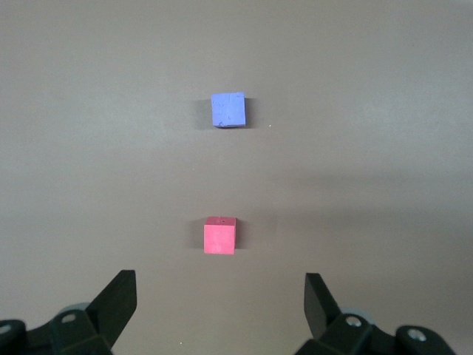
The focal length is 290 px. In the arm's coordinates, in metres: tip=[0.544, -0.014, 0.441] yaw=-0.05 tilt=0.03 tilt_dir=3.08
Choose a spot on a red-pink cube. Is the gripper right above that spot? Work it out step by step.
Red-pink cube: pixel (219, 228)
Spot straight below the gripper: (239, 191)
Offset right in the picture ≈ -0.041 m
Offset up in the picture ≈ -0.066 m
Picture right, in the arm's axes = (cos(yaw), sin(yaw)) = (cos(-0.05), sin(-0.05)) = (0.999, -0.050)
Picture up, in the arm's axes = (-sin(yaw), cos(yaw)) = (0.050, 0.999)
Move = offset right × picture right + offset up × picture up = -0.041 × (0.999, -0.050) + (-0.066) × (0.050, 0.999) = (-0.044, -0.064) m
Goal = tip + move = (0.544, -0.014) + (-0.044, -0.064) = (0.500, -0.078) m
Distance to move = √((-0.044)² + (-0.064)²) = 0.078 m
Lined up (within 0.02 m)? 0.078 ≥ 0.02, so no
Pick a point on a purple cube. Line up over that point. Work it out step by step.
Purple cube: pixel (227, 105)
Spot straight below the gripper: (239, 191)
Offset right in the picture ≈ -0.018 m
Offset up in the picture ≈ 0.168 m
Picture right, in the arm's axes = (cos(yaw), sin(yaw)) = (cos(-0.05), sin(-0.05)) = (0.999, -0.050)
Picture up, in the arm's axes = (-sin(yaw), cos(yaw)) = (0.050, 0.999)
Move = offset right × picture right + offset up × picture up = -0.018 × (0.999, -0.050) + 0.168 × (0.050, 0.999) = (-0.010, 0.169) m
Goal = tip + move = (0.544, -0.014) + (-0.010, 0.169) = (0.534, 0.155) m
Distance to move = √((-0.010)² + 0.169²) = 0.169 m
Lined up before the move (within 0.02 m)? 0.169 ≥ 0.02, so no
